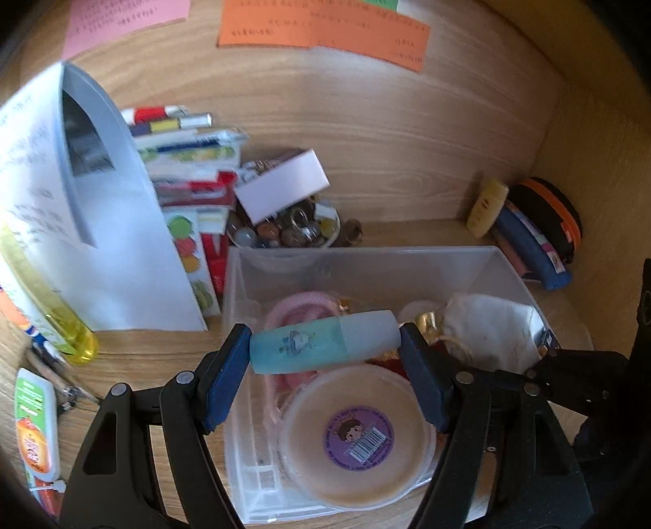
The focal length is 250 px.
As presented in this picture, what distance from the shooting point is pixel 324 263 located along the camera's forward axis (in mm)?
185

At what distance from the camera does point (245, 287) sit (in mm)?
184

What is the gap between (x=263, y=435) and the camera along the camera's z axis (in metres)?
0.137

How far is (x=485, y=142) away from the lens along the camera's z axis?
28.3 centimetres

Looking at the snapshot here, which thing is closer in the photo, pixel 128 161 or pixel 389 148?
pixel 128 161

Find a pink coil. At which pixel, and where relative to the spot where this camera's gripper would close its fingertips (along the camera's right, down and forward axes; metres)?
(300, 309), offset (-0.019, 0.001, 0.061)

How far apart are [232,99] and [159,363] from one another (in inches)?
9.54

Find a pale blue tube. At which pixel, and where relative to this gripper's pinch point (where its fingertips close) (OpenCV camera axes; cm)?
(321, 345), offset (-0.1, -0.1, -3.0)

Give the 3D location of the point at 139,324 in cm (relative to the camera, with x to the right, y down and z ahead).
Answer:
(-16.7, 5.6, 17.5)

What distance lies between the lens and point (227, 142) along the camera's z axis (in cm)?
14.4

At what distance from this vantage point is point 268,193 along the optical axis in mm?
189

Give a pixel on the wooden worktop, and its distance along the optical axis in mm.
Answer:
(134, 358), 160 mm

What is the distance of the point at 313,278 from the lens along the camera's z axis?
7.70 inches

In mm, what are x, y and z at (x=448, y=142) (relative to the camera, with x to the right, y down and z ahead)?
(163, -160, 275)

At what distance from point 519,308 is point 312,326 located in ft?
0.460

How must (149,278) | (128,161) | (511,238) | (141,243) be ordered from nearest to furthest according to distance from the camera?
(128,161)
(141,243)
(149,278)
(511,238)

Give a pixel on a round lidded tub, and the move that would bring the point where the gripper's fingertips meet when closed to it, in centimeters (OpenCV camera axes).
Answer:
(357, 435), offset (1.3, 3.3, -4.9)

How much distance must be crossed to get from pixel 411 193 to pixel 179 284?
30.1 cm

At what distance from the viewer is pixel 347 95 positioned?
0.687 feet

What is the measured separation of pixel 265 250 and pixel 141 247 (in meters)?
0.083

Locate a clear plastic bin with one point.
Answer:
[367, 260]

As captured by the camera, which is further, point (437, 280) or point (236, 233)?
point (437, 280)
